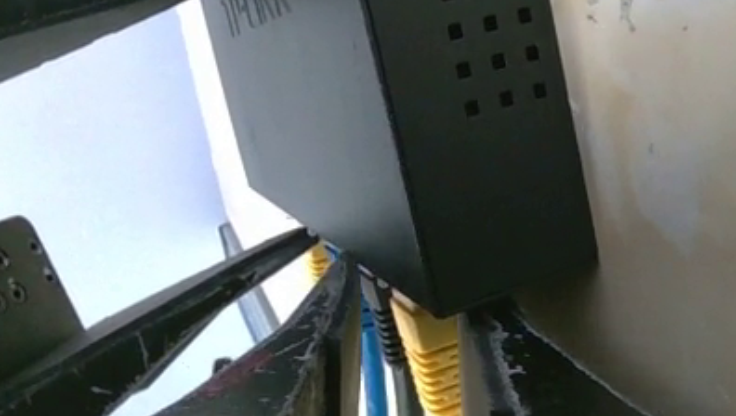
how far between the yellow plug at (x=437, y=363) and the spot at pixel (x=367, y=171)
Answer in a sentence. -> The distance separating the yellow plug at (x=437, y=363) and the spot at pixel (x=367, y=171) is roughly 4 centimeters.
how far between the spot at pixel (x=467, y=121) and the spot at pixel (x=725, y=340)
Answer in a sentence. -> The distance separating the spot at pixel (x=467, y=121) and the spot at pixel (x=725, y=340) is roughly 4 centimeters.
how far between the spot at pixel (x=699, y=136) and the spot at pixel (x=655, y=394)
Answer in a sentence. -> The distance separating the spot at pixel (x=699, y=136) and the spot at pixel (x=655, y=394) is roughly 4 centimeters.
